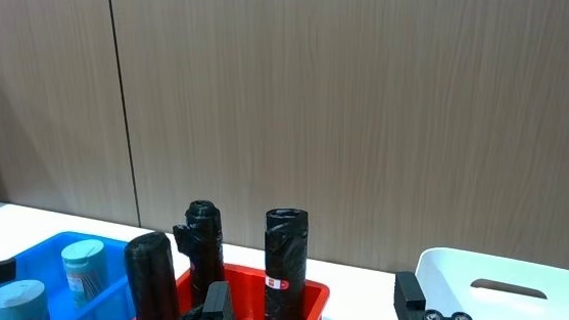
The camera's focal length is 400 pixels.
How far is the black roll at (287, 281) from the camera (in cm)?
43.2
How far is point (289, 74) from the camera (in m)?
0.57
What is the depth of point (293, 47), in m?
0.56
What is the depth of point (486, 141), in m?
0.51
